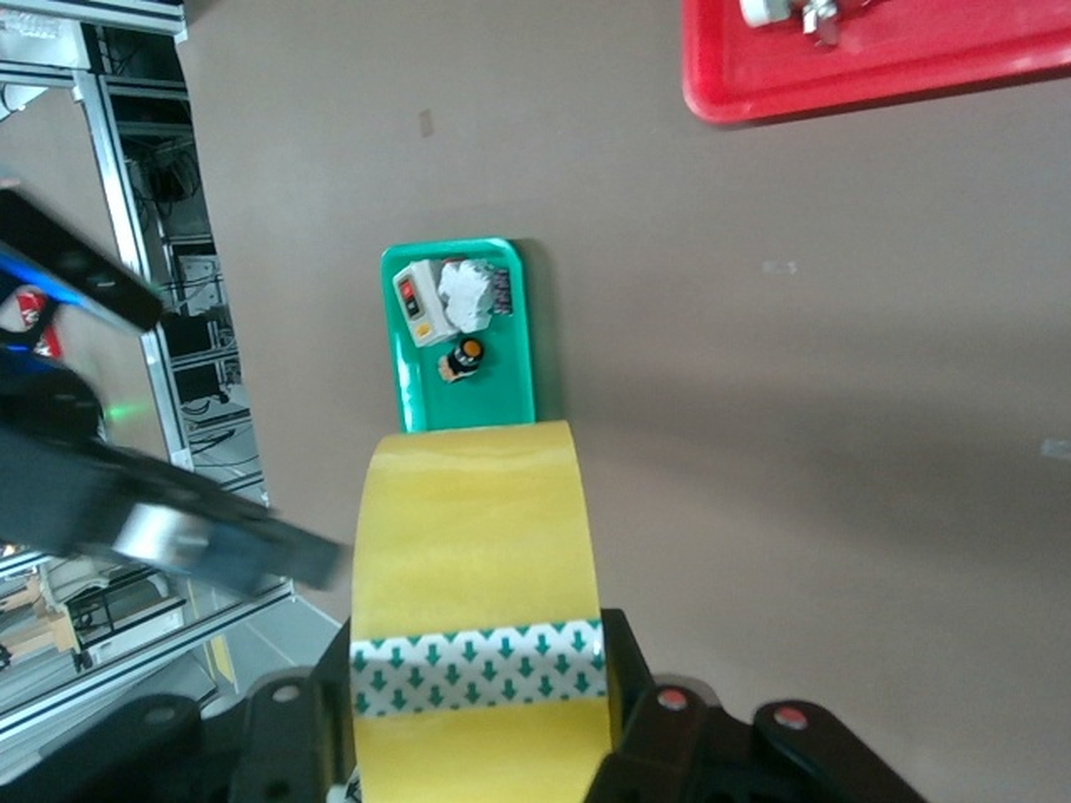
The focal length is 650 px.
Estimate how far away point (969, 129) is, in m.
0.44
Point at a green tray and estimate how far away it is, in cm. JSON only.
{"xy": [496, 397], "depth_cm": 81.7}
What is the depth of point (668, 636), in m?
0.74
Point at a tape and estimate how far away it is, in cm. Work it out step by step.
Position in the image: (474, 567)
Edges: (354, 623), (598, 610)
Size in pixels = √((598 − 354)² + (623 − 610)²) = 244 px
Actual size ≈ 5.0 cm
Depth = focal length × actual size / size in pixels = 650 × 5.0 / 244 = 13.3 cm
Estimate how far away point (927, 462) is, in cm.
50.7
